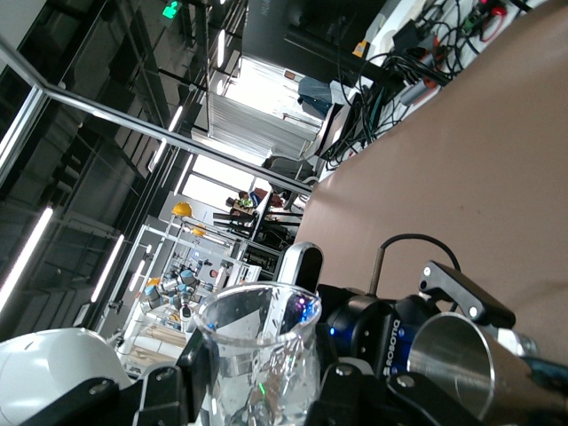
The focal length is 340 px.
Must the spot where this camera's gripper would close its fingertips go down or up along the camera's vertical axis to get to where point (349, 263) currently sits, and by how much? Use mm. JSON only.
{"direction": "down", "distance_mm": 47}

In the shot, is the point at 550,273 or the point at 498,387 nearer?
the point at 498,387

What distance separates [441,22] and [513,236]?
0.623 metres

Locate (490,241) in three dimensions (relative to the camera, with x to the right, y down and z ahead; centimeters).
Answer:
(22.5, 3.0, 37.6)

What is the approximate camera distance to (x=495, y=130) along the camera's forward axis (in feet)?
1.442

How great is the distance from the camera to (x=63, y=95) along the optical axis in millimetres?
1279

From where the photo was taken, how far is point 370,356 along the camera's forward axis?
0.809 feet

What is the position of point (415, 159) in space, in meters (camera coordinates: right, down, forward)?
(0.238, -0.101, 0.630)

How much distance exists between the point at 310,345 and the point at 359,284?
545 mm

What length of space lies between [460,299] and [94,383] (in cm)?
18.6

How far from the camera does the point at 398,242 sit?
0.579 meters

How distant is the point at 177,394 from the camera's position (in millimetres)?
101

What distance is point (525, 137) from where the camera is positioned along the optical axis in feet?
1.257

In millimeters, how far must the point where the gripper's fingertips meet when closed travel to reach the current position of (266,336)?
2

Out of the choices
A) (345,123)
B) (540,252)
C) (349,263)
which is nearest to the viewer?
(540,252)

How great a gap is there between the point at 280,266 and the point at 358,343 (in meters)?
0.085

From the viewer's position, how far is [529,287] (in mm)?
309

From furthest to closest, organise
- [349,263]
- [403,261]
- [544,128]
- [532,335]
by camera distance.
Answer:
1. [349,263]
2. [403,261]
3. [544,128]
4. [532,335]

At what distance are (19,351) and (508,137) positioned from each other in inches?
21.17

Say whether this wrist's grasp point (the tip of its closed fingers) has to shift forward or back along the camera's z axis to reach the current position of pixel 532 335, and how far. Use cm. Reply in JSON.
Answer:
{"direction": "forward", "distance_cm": 12.6}

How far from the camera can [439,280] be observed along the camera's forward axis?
218mm

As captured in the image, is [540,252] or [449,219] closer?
[540,252]

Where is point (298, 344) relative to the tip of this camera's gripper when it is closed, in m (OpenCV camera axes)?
(0.016, -0.009, -0.030)

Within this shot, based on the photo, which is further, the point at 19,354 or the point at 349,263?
the point at 349,263

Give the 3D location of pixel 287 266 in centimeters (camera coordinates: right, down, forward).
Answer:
(0.1, 4.1, 27.1)

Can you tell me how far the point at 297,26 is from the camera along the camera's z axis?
885 millimetres

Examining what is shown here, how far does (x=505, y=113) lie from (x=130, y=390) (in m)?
0.496
